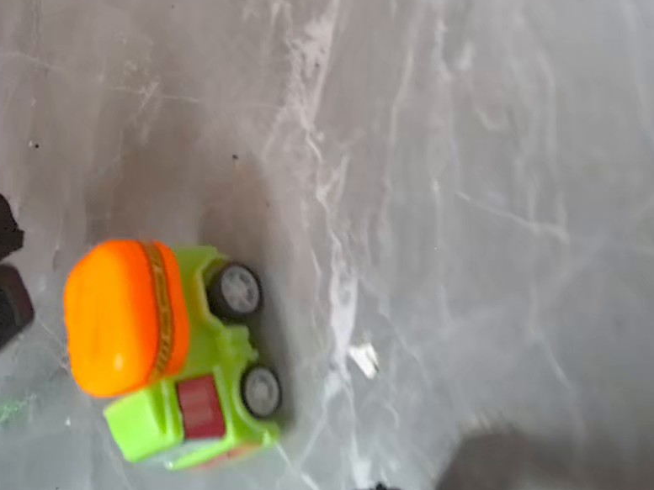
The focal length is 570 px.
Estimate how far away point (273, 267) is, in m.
0.138
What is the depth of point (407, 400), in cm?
11.2
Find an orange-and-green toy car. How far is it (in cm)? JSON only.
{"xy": [155, 304], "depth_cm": 11.6}
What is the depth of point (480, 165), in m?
0.108
